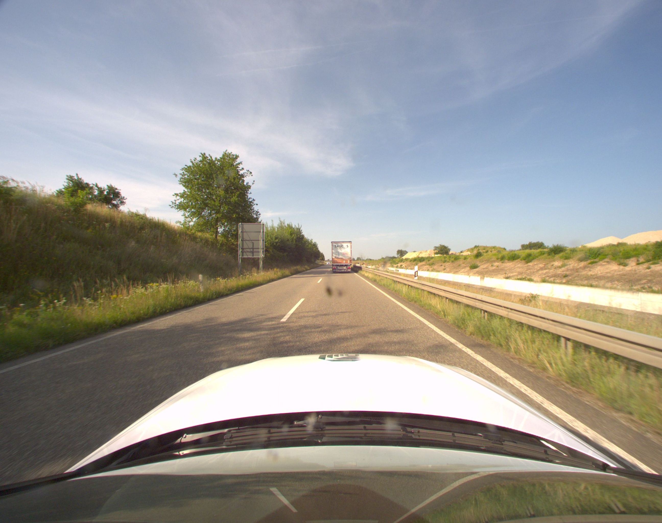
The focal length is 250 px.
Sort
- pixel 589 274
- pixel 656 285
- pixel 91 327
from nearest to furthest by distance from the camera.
pixel 91 327, pixel 656 285, pixel 589 274

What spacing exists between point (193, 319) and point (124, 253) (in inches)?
348

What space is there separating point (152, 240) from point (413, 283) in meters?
16.8

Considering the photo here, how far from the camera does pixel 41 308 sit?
6.28 meters

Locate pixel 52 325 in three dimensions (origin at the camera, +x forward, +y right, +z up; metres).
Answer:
(5.02, -5.73, -1.31)

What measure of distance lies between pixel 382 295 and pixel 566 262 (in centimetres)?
5973

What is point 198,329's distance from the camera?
19.1 ft

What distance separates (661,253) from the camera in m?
36.6

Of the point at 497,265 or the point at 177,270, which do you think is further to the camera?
the point at 497,265

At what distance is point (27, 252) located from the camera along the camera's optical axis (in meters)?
8.65

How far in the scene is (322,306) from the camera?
28.2 ft

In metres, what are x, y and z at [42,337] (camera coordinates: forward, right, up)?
(4.73, -5.59, -1.46)

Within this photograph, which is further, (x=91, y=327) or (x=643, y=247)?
(x=643, y=247)

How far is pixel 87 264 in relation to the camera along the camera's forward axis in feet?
33.1

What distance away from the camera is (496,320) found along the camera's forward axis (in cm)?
497

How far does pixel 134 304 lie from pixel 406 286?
383 inches

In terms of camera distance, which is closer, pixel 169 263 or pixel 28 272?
pixel 28 272

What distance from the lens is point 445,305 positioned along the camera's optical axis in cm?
653

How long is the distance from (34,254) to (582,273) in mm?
63891

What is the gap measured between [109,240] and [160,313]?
8.54 m

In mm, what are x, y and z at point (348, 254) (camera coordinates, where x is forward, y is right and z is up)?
(30996, 1585, 687)

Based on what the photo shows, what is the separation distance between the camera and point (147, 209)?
18720 millimetres

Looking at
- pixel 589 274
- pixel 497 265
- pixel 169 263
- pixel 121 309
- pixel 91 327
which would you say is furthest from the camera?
pixel 497 265
